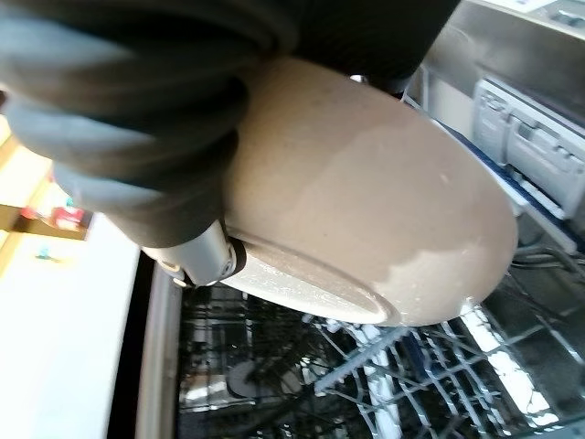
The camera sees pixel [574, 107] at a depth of 180 millimeters.
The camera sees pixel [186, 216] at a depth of 78 millimeters.
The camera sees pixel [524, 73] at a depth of 210 millimeters.
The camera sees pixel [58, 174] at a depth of 66 millimeters.
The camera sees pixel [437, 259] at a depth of 102 millimeters.
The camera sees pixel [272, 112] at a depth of 72 millimeters.
